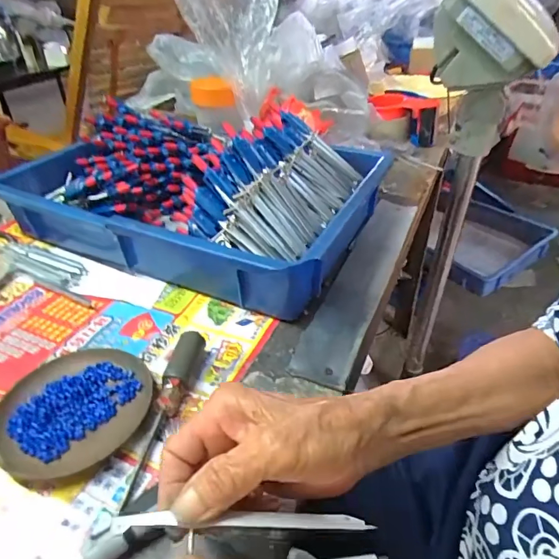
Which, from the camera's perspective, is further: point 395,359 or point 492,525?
point 395,359

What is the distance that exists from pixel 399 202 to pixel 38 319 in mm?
480

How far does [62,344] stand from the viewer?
15.84 inches

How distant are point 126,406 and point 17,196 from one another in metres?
0.310

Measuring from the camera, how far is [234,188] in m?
0.407

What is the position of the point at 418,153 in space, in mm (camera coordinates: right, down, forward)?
(243, -219, 748)

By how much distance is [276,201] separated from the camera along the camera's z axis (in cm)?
42.9

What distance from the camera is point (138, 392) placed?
1.109 feet

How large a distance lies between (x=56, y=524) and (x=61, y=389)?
0.104 meters

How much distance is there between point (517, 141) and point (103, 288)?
8.209ft

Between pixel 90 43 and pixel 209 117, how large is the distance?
0.804m

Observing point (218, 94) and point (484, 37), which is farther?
point (218, 94)

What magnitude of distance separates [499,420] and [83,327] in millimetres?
369

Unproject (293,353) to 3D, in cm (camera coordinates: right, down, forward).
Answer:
(1.2, 6.7, 38.1)

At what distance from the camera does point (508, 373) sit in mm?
269

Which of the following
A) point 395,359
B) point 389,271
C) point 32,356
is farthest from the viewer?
point 395,359

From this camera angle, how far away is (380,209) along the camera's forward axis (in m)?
0.585

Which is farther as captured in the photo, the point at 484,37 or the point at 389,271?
the point at 484,37

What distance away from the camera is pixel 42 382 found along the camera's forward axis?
0.347 m

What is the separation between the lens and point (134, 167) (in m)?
0.551

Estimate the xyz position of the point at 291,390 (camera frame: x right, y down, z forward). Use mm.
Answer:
(10, 92, 352)

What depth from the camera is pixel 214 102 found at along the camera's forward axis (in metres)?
0.662

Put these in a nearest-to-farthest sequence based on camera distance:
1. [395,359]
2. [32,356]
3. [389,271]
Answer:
[32,356] → [389,271] → [395,359]
